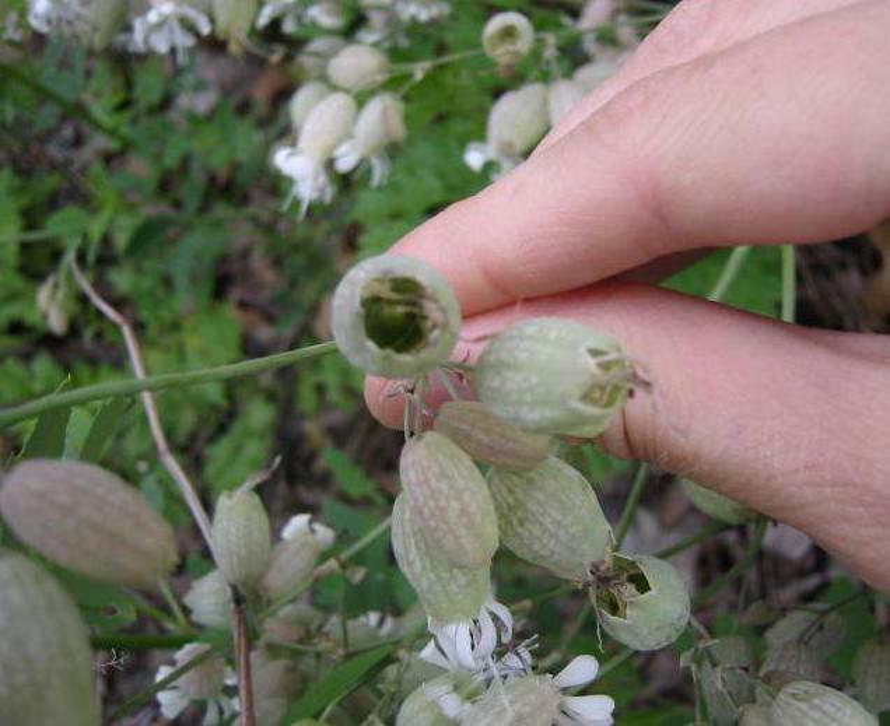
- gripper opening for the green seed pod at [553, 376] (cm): 1.2
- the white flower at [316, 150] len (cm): 2.2
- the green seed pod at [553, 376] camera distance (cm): 15.4
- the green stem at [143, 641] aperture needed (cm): 0.2
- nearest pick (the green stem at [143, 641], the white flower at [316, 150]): green stem
